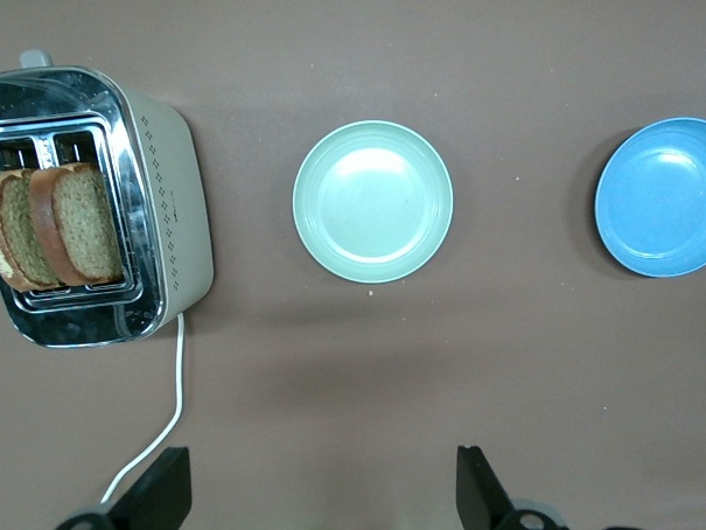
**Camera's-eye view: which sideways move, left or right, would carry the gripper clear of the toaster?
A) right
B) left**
A

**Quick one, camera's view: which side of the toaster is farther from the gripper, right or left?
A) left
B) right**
A

